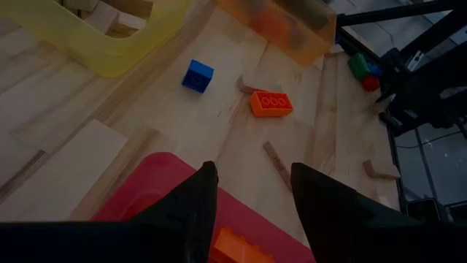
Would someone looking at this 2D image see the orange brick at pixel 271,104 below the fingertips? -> no
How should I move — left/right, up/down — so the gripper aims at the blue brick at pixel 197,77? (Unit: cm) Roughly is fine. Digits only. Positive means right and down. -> [-6, -2]
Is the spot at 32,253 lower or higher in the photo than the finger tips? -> lower
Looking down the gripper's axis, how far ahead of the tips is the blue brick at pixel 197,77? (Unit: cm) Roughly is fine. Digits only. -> 21
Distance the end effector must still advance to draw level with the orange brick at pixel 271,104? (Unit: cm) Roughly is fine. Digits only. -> 25
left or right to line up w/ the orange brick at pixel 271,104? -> right
